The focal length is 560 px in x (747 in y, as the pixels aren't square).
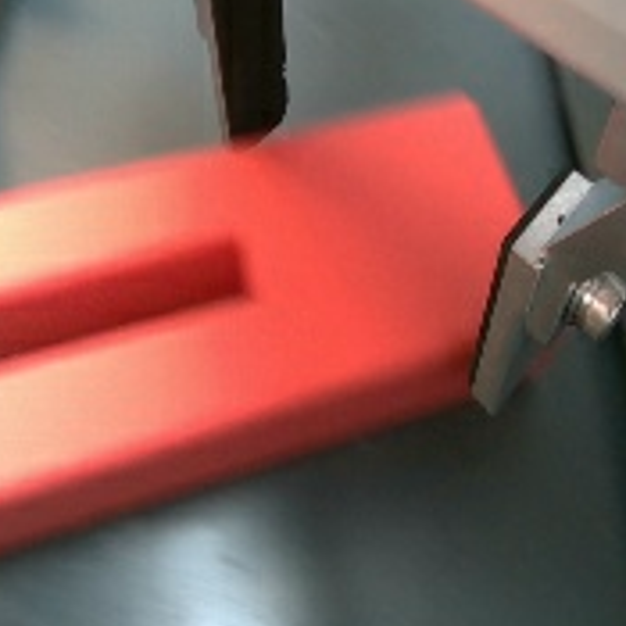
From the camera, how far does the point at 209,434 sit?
127mm

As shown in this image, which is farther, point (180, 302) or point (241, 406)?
point (180, 302)

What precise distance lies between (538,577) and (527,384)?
41 mm

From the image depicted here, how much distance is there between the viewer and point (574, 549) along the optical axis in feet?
0.451

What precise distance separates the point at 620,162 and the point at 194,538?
11.3cm

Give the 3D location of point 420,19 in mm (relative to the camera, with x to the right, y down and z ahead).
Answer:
(42, -87, 221)

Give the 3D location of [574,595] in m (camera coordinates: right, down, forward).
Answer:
(0.065, 0.053, 0.133)

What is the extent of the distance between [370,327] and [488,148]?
5.9cm

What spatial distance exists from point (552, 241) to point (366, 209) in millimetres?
54

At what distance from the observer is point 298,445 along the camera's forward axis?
0.473ft

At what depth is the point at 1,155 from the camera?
189 millimetres

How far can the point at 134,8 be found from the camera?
22.0 cm

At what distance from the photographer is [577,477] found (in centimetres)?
14.5

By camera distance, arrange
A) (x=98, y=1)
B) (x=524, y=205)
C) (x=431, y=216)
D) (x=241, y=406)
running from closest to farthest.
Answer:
(x=241, y=406), (x=431, y=216), (x=524, y=205), (x=98, y=1)

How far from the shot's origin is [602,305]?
0.110 meters

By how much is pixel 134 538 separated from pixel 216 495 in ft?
0.070

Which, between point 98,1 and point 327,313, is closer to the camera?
point 327,313

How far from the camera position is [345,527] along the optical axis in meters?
0.140

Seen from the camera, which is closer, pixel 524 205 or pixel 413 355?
pixel 413 355

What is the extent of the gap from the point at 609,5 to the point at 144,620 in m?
0.128

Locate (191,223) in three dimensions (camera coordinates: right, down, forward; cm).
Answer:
(-3.2, -1.7, 14.8)

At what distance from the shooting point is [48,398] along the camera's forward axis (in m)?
0.127

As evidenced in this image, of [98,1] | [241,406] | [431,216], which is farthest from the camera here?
[98,1]
